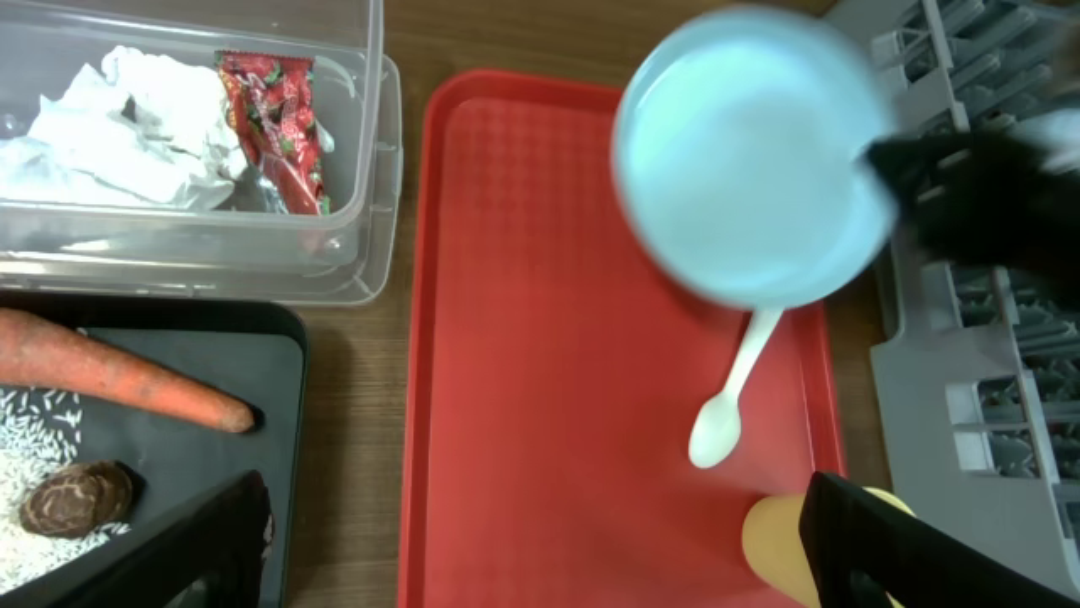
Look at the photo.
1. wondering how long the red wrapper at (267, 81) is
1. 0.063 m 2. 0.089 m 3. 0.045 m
2
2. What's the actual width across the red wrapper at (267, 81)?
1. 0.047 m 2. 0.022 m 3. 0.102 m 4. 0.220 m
1
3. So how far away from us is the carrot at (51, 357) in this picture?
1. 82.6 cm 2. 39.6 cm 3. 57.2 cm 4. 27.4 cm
4
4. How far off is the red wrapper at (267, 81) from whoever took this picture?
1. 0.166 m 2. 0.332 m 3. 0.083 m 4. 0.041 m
2
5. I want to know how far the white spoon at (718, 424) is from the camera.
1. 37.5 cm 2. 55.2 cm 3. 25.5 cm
1
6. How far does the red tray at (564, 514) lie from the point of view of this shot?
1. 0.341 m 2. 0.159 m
1
